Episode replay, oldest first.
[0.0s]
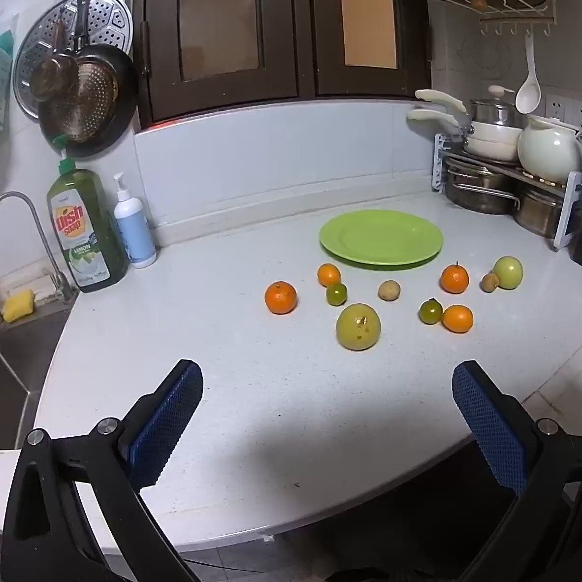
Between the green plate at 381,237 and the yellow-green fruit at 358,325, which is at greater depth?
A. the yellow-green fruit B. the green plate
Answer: B.
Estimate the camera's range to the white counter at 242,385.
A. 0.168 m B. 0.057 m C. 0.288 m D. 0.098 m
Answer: C.
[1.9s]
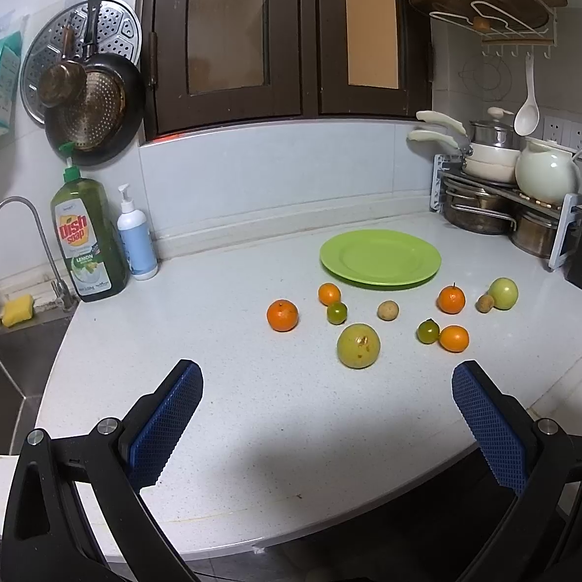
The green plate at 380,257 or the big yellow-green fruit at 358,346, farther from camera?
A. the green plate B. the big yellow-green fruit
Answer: A.
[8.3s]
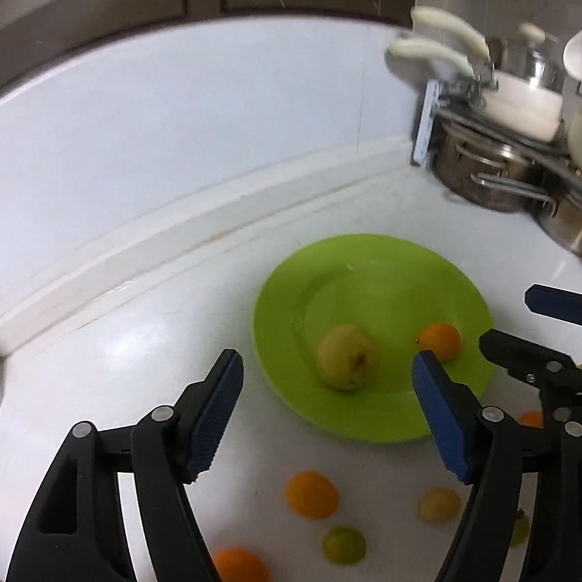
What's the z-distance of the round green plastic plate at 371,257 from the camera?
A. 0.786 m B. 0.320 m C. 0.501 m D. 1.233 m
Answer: B.
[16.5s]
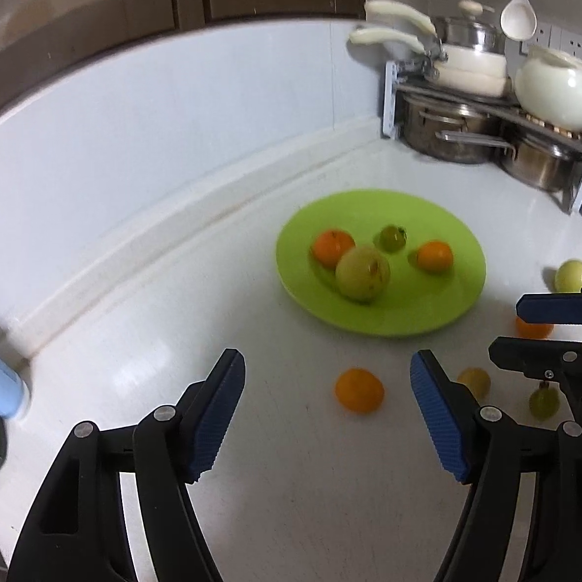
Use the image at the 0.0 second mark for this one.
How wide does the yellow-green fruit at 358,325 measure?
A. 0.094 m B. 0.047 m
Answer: B.
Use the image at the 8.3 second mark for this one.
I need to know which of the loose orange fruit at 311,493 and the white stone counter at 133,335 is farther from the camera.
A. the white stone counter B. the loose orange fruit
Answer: A.
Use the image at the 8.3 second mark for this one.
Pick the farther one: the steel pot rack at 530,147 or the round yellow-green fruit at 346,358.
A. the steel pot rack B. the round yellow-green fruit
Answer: A.
